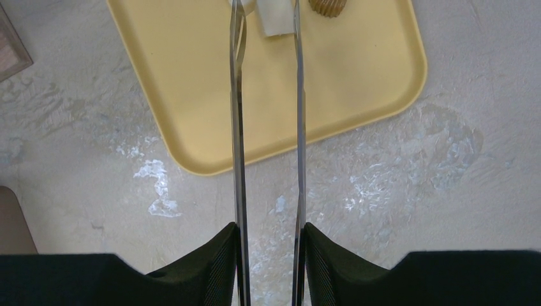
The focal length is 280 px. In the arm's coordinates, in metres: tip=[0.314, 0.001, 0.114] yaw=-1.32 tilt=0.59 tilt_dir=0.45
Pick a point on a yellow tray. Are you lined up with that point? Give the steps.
Yellow tray: pixel (365, 58)
Where the gripper would land: (287, 178)
Gap right in the picture ≈ 0.064 m
Gap up in the picture ≈ 0.101 m
Picture right, in the arm's axes = (cos(yaw), sin(yaw)) = (cos(-1.32), sin(-1.32)) = (0.248, -0.969)
Picture up, in the arm's axes = (-sin(yaw), cos(yaw)) = (0.969, 0.248)
Move = gap right * picture right + gap up * picture up = 0.064 * (0.248, -0.969) + 0.101 * (0.969, 0.248) = (0.114, -0.037) m
Target = tip + move = (0.314, 0.001) + (0.114, -0.037) = (0.428, -0.036) m
Length of the move = sqrt(0.114^2 + (-0.037)^2) = 0.120 m
Lined up (within 0.02 m)? 0.120 >= 0.02, so no
